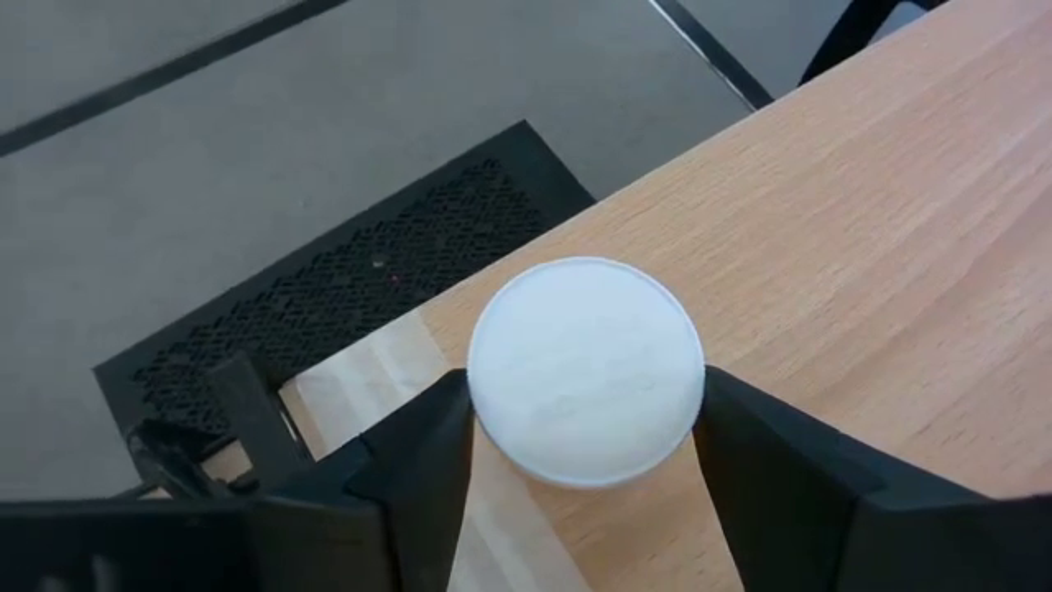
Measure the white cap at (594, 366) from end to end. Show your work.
True span: about 4.4 cm
Edges: (482, 423), (689, 319)
Apparent span = sqrt((689 - 482)^2 + (423 - 319)^2) = 232 px
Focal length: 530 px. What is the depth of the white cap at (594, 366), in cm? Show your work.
Depth = focal length * true span / apparent span = 530 * 4.4 / 232 = 10.1 cm
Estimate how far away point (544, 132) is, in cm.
140.2
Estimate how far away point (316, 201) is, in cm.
131.6
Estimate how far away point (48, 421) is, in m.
1.125
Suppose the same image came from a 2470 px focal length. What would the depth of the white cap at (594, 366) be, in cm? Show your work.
Depth = focal length * true span / apparent span = 2470 * 4.4 / 232 = 46.8 cm
